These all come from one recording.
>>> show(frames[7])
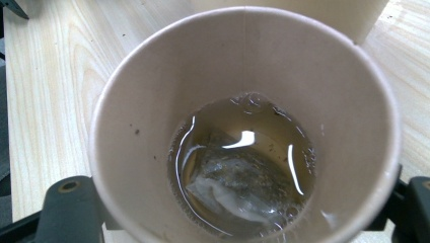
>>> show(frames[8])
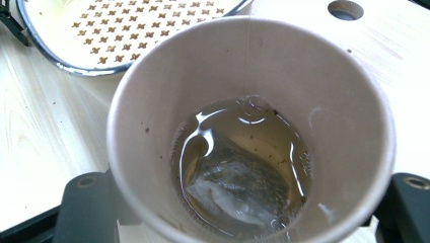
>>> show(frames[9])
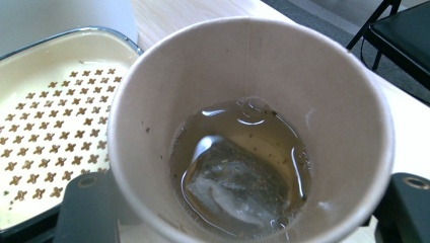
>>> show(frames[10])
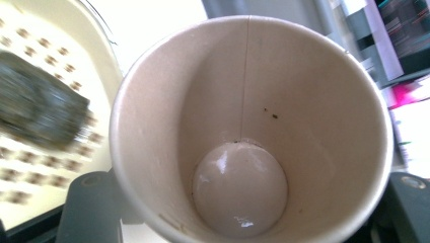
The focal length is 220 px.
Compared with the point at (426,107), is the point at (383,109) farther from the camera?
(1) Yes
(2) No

(2) No

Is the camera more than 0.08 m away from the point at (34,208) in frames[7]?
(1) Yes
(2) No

(1) Yes

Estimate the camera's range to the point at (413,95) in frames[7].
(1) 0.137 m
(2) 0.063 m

(1) 0.137 m

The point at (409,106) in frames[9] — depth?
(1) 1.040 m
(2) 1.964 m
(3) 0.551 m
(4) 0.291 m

(4) 0.291 m

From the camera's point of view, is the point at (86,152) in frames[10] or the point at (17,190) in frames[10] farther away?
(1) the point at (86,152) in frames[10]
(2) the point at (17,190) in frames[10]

(1) the point at (86,152) in frames[10]

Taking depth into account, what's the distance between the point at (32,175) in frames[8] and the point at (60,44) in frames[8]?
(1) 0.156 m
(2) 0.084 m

(1) 0.156 m

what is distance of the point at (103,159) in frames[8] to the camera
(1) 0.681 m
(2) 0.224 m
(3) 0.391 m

(2) 0.224 m

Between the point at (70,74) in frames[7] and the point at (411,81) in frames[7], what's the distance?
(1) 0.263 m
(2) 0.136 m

(1) 0.263 m

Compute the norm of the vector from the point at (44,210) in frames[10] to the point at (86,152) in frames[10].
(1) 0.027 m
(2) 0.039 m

(2) 0.039 m

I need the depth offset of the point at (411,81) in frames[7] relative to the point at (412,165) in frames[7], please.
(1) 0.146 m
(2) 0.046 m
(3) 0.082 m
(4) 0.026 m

(4) 0.026 m

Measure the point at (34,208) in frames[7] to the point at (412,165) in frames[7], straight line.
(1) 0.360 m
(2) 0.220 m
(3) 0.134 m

(2) 0.220 m

